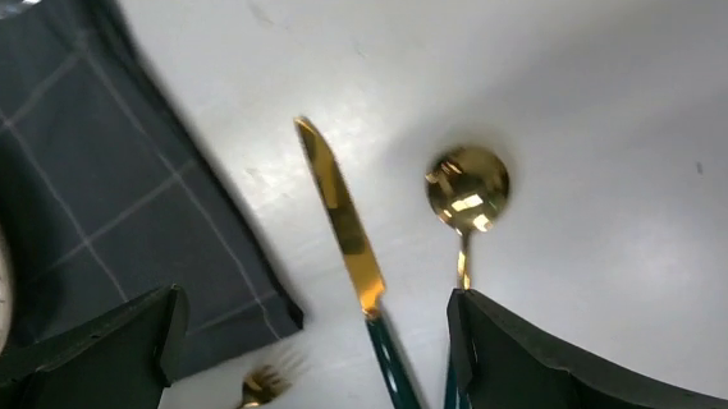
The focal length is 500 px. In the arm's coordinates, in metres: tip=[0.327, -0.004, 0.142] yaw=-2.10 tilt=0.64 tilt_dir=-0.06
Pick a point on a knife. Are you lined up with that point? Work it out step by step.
Knife: pixel (356, 251)
Going straight down, the gripper lands at: (401, 202)
Offset right in the image ≈ -0.025 m
Offset up in the image ≈ -0.029 m
Image right, in the arm's axes = (cos(yaw), sin(yaw)) = (cos(-2.10), sin(-2.10)) = (-0.505, -0.863)
Image up, in the arm's axes = (-sin(yaw), cos(yaw)) = (0.863, -0.505)
Move = offset right · image right + offset up · image up = -0.025 · (-0.505, -0.863) + (-0.029) · (0.863, -0.505) = (-0.012, 0.036) m
Target = tip + move = (0.327, -0.004) + (-0.012, 0.036) = (0.315, 0.032) m
Distance to move = √((-0.012)² + 0.036²) = 0.038 m
Lined up (within 0.02 m)? 0.038 ≥ 0.02, so no
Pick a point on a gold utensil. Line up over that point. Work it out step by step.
Gold utensil: pixel (265, 385)
Going straight down, the gripper lands at: (401, 202)
Offset right in the image ≈ -0.085 m
Offset up in the image ≈ -0.130 m
Image right, in the arm's axes = (cos(yaw), sin(yaw)) = (cos(-2.10), sin(-2.10)) = (-0.505, -0.863)
Image up, in the arm's axes = (-sin(yaw), cos(yaw)) = (0.863, -0.505)
Move = offset right · image right + offset up · image up = -0.085 · (-0.505, -0.863) + (-0.130) · (0.863, -0.505) = (-0.069, 0.139) m
Target = tip + move = (0.327, -0.004) + (-0.069, 0.139) = (0.258, 0.135) m
Distance to move = √((-0.069)² + 0.139²) = 0.155 m
Lined up to begin with (within 0.02 m)? 0.155 ≥ 0.02, so no
